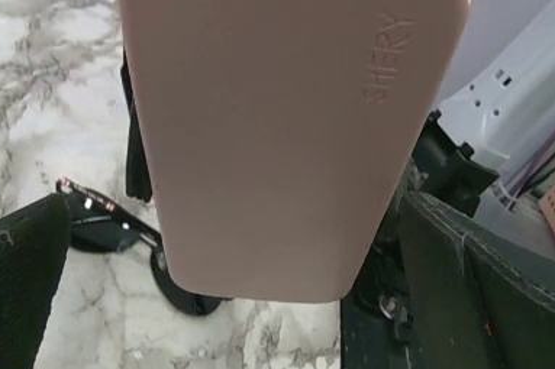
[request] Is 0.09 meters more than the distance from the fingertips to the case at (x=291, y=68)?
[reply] yes
